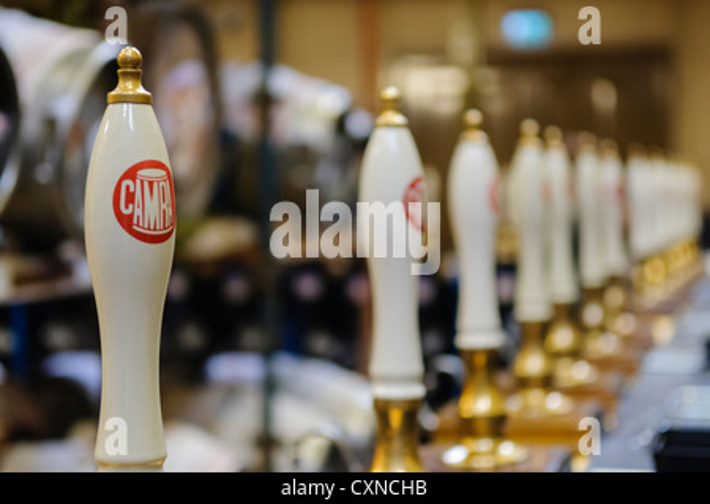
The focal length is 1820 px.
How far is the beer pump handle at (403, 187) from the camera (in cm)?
145.7
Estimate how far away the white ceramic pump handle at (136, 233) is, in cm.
122.9
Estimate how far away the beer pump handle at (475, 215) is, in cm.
168.5
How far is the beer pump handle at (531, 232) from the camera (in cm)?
200.8
